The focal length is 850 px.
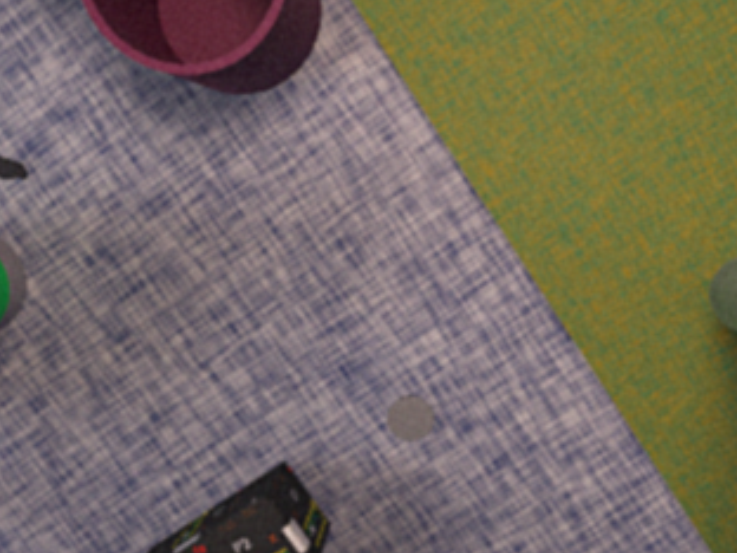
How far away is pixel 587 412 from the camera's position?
0.353m

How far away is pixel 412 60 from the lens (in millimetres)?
978

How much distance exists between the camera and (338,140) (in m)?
0.348

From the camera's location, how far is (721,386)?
0.993 meters

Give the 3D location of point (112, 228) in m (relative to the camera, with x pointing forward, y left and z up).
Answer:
(0.360, 0.105, 0.020)

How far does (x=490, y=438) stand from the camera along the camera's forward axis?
0.358m

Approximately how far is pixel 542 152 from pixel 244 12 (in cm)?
68.5

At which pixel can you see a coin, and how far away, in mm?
(409, 417), 358 mm

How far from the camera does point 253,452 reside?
0.368 m

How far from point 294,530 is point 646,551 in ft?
0.510

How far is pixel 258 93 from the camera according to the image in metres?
0.349

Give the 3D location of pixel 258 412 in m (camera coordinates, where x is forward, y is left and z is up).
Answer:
(0.365, 0.047, -0.058)

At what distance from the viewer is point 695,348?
38.99 inches
